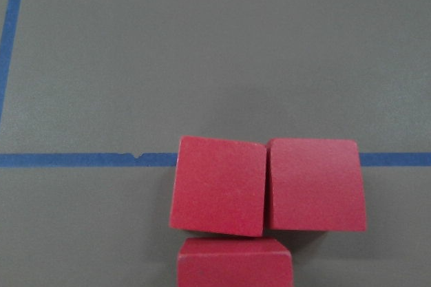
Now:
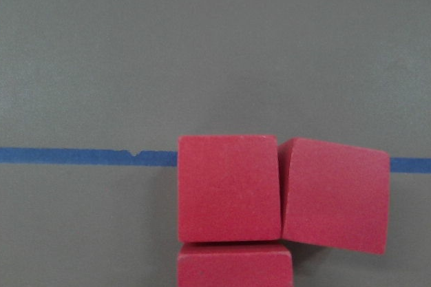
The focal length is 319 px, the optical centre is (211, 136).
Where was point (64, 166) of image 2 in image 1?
[74, 168]
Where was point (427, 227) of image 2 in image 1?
[408, 216]
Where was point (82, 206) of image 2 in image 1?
[90, 204]
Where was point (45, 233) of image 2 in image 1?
[56, 230]
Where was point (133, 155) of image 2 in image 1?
[136, 157]
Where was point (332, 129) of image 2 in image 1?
[315, 129]
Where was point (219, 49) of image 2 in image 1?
[210, 63]
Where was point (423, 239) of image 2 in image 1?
[405, 227]
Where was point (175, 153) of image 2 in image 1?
[174, 154]
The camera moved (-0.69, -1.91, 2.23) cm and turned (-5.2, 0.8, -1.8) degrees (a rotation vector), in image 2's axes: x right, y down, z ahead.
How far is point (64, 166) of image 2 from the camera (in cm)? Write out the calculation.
In image 1: (74, 168)
Lens distortion: small
Corrected for the turn = (74, 168) rotated by (5.2, -0.8, 1.8) degrees = (69, 135)
Parallax in y = 135 - 166 = -31 px
Pixels from centre = 135 - 136 = -1 px
Depth = (focal length × move down - pixels from centre × move ahead) / parallax = (319 × (-1.91) - (-1) × 2.23) / (-31) = (-609.29 - (-2.23)) / (-31) = -607.06 / (-31) = 19.6 cm
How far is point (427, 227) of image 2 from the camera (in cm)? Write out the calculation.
In image 1: (408, 216)
Lens distortion: small
Corrected for the turn = (408, 216) rotated by (5.2, -0.8, 1.8) degrees = (396, 191)
Parallax in y = 191 - 227 = -36 px
Pixels from centre = 191 - 136 = 55 px
Depth = (focal length × move down - pixels from centre × move ahead) / parallax = (319 × (-1.91) - 55 × 2.23) / (-36) = (-609.29 - 122.65) / (-36) = -731.94 / (-36) = 20.3 cm
